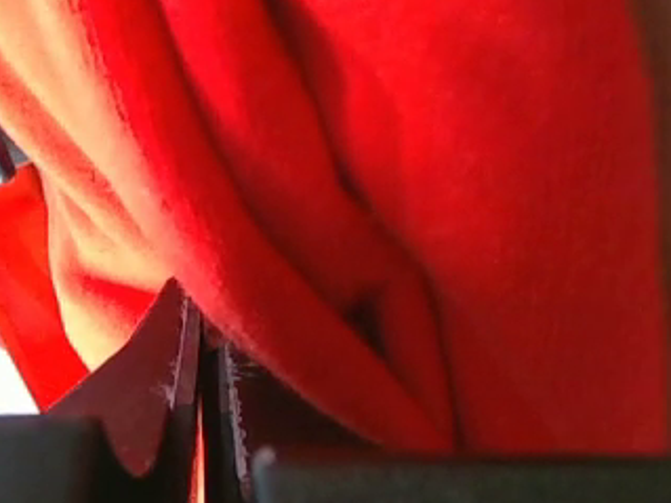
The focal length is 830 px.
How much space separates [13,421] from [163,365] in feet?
0.217

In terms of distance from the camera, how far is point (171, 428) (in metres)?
0.080

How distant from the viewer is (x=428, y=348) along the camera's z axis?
0.108 metres

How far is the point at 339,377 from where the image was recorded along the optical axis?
10.2cm

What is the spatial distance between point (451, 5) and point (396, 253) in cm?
3.3

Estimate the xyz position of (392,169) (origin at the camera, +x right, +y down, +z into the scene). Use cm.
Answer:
(0.6, -1.0, 9.6)

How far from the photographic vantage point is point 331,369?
0.333ft

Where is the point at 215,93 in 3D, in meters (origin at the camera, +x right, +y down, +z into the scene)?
(-0.014, -0.018, 0.093)

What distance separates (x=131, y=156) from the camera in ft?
0.309

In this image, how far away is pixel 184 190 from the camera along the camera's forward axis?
0.311ft

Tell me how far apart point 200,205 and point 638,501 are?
68 millimetres

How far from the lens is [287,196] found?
0.098 m

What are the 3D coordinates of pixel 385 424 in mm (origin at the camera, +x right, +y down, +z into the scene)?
(6, 21, 105)

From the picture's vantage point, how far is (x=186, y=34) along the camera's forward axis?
0.091m

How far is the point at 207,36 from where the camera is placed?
0.091 metres

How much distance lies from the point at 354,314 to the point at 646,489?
0.239 ft

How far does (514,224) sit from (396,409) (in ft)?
0.092
